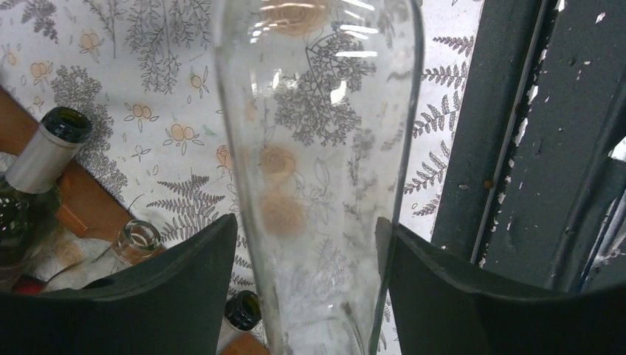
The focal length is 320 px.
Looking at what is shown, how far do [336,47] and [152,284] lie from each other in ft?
0.54

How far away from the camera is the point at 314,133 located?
0.691ft

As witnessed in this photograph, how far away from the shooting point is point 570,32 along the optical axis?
0.17 m

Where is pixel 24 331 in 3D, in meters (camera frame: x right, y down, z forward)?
(-0.037, 0.019, 0.040)

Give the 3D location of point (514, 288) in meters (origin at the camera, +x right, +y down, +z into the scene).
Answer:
(0.044, 0.024, 0.069)

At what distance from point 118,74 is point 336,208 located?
19.3 centimetres

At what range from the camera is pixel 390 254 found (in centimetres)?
12.1

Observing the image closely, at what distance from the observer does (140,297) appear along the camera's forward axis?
0.06m

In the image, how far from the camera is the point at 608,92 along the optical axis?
17.0cm

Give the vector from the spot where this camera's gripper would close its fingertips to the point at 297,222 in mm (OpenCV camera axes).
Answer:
(-10, 10, 75)

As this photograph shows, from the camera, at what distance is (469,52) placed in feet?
0.59

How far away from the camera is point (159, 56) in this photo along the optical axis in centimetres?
22.6

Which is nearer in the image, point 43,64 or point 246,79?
point 246,79

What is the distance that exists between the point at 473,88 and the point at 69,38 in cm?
29.1

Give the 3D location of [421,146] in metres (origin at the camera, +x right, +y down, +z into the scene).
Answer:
(0.069, -0.022, 0.203)

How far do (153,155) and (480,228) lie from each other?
0.823 ft

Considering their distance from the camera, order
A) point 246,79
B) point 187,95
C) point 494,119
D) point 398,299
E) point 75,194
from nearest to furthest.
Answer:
point 398,299, point 494,119, point 246,79, point 187,95, point 75,194

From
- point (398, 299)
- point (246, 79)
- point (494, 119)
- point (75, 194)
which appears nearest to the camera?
point (398, 299)

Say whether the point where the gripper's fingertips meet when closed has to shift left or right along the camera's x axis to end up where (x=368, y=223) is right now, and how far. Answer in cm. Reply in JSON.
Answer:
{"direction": "right", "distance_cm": 3.9}

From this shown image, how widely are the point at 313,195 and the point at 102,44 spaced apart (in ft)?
0.63

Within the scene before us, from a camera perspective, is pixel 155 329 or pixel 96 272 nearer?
pixel 155 329

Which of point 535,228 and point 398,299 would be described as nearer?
point 398,299

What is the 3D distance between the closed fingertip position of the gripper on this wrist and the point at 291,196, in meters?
0.08

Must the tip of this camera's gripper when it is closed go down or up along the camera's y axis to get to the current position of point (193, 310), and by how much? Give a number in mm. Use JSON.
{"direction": "down", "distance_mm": 17}

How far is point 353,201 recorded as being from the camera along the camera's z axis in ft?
0.71

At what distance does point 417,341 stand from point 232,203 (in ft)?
0.61

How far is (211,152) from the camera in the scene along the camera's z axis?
241 millimetres
